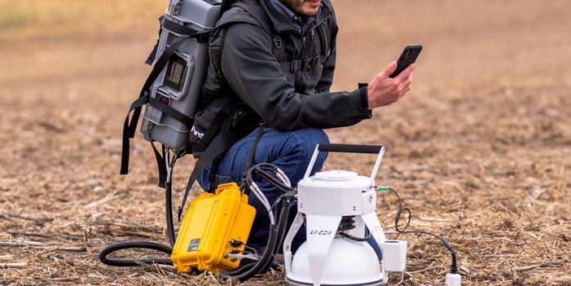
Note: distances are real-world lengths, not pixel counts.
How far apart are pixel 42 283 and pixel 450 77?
14.1 meters

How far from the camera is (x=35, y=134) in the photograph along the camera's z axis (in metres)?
9.70

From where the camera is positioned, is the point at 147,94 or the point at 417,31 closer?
the point at 147,94

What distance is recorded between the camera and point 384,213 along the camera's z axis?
602 cm

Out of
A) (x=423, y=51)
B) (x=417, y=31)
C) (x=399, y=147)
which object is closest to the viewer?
(x=399, y=147)

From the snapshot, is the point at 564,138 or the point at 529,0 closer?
the point at 564,138

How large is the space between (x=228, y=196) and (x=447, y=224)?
1.73m

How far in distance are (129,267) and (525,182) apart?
3.18m

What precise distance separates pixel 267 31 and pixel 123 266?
4.70 ft

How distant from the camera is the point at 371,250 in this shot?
13.8ft

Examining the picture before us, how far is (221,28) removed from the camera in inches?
172

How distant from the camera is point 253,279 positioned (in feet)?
14.7

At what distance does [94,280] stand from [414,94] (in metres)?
8.43

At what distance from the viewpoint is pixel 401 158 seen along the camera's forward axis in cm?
794

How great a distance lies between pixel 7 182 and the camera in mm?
7240

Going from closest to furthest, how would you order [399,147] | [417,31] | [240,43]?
[240,43] < [399,147] < [417,31]

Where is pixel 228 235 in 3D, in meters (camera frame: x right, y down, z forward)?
(-0.26, 0.42, 4.37)

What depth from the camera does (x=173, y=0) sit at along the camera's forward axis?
4.49 metres

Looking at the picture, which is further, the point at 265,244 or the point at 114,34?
the point at 114,34

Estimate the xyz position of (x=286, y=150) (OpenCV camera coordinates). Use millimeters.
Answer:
(4, 34, 4502)

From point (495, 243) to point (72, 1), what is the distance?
3303 cm

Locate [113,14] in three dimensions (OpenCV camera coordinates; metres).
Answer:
(-6.16, -4.61, 33.89)

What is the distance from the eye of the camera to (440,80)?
52.8 ft
